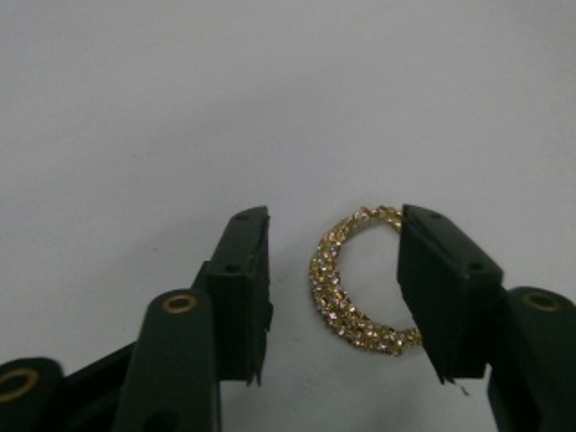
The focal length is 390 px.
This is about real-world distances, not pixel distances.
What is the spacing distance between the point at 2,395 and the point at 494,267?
0.08 meters

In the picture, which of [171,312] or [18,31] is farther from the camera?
[18,31]

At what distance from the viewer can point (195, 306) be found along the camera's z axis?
0.07m

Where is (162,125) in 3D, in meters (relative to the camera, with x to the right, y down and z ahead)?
(-0.047, -0.034, 0.148)

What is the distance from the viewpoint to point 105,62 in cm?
16.1

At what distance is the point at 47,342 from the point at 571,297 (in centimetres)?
16.0

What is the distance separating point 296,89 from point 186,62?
47 millimetres

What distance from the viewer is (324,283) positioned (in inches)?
4.68

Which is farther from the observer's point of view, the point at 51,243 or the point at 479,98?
the point at 479,98

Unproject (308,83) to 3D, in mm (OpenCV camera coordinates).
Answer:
(9, -54, 159)

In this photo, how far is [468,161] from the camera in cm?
14.5

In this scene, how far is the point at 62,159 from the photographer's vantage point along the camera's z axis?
0.14 m

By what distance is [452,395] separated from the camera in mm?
109

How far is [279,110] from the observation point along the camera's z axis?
153mm

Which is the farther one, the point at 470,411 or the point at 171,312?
the point at 470,411

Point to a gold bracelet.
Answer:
(348, 285)

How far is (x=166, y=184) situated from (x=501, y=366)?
4.39 inches

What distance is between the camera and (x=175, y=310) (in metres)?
0.07
